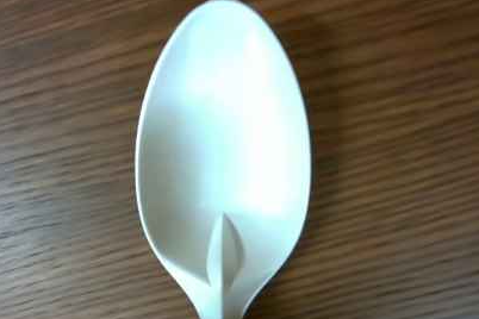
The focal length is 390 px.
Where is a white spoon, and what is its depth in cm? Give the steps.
Position in the image: (222, 136)
Edge pixels: (138, 207), (306, 207)
Size in the image = 306 - 138 = 168 px
Actual size ≈ 3.9 cm
Depth = focal length * actual size / size in the image = 390 * 3.9 / 168 = 9.1 cm
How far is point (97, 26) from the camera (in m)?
0.093
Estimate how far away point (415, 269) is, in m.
0.091
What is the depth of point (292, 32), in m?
0.087
